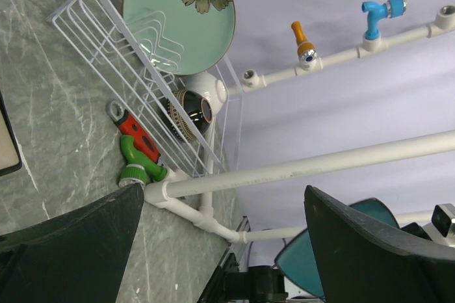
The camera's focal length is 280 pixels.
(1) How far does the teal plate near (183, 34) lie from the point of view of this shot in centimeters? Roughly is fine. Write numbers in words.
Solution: Fifty-one centimetres.
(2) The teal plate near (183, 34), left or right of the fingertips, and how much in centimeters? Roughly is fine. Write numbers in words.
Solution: Left by nine centimetres.
